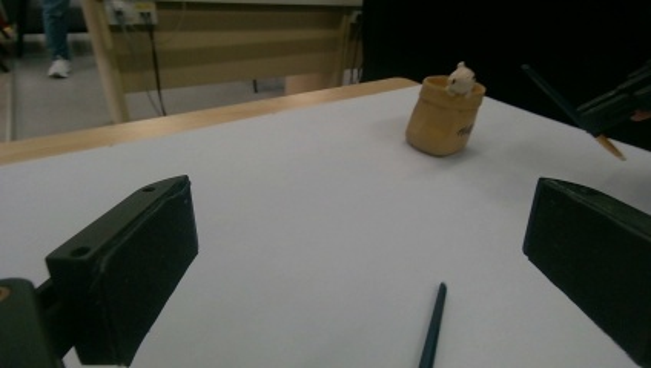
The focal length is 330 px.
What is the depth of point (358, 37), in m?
1.877
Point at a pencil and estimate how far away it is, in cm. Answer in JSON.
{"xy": [433, 325], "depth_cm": 19.9}
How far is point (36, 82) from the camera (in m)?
2.269
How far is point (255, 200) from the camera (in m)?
0.297
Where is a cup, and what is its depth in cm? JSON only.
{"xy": [444, 115], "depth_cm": 37.4}
